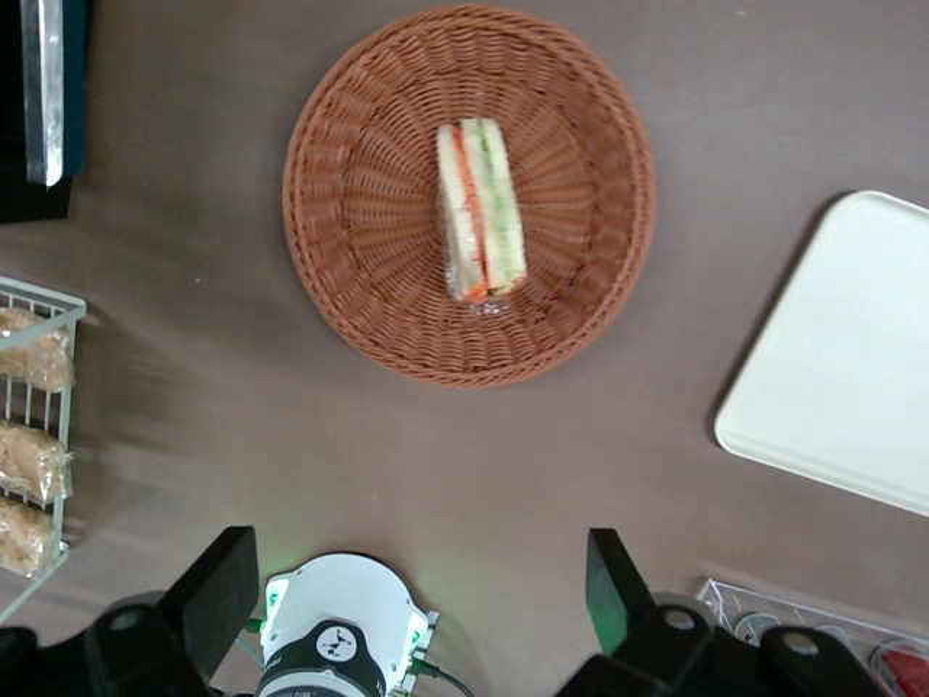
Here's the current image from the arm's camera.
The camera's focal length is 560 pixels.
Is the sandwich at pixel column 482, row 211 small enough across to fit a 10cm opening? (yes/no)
yes
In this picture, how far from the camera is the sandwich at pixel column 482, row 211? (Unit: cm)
41.3cm
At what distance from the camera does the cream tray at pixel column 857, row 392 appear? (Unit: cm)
53.8cm
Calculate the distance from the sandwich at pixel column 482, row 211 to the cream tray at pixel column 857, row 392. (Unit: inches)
16.1in
